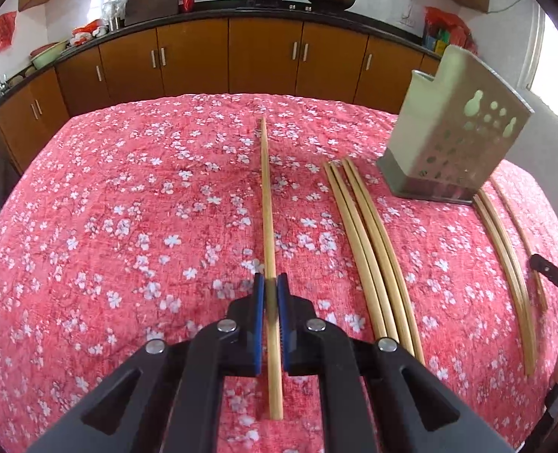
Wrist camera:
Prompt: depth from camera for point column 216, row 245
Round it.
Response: 14cm

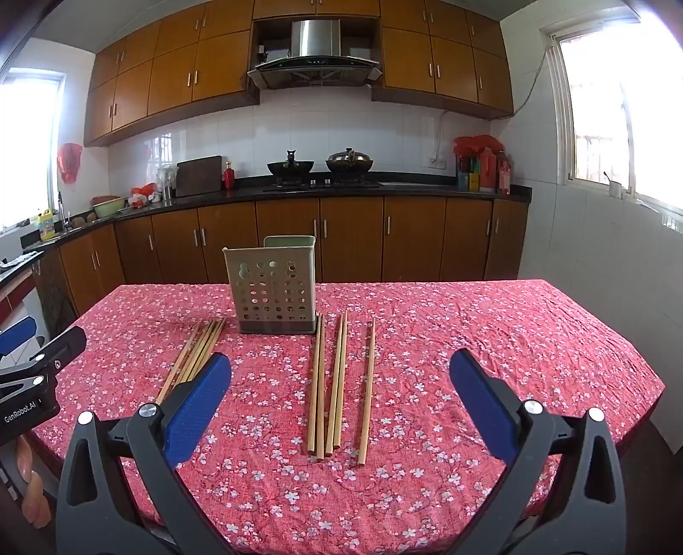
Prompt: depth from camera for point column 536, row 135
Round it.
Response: 134cm

